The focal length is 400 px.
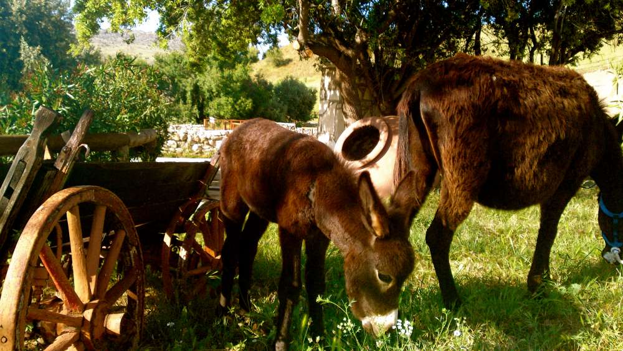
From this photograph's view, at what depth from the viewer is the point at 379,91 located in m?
8.77

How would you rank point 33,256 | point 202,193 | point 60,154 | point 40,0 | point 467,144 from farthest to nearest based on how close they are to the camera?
point 40,0
point 202,193
point 467,144
point 60,154
point 33,256

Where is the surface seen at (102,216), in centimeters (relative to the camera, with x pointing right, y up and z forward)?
(-119, -23, 229)

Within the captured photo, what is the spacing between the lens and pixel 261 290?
13.0 feet

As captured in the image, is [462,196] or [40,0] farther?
[40,0]

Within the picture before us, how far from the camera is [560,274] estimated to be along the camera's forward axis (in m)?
4.11

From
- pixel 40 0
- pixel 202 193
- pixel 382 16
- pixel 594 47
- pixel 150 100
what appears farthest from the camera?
pixel 40 0

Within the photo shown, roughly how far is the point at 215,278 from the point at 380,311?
2.18m

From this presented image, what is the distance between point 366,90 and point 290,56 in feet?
182

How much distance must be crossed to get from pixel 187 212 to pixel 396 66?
6931 mm

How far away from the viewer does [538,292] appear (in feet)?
12.1

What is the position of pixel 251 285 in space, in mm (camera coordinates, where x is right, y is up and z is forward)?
(-605, -1110, 4051)

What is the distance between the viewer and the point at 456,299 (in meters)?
3.44

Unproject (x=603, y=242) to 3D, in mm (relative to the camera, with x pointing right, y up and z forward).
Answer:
(3537, -806, 4867)

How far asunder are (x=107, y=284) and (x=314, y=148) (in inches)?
63.8

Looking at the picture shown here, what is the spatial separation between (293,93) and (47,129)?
3095cm

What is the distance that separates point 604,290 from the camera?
3.65m

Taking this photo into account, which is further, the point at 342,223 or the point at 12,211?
the point at 342,223

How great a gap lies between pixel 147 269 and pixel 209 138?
14.5 meters

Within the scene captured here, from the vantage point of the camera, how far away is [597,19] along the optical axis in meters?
8.63

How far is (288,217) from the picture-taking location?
9.02 feet

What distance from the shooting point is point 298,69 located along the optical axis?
182 ft

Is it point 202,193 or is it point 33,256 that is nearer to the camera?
point 33,256
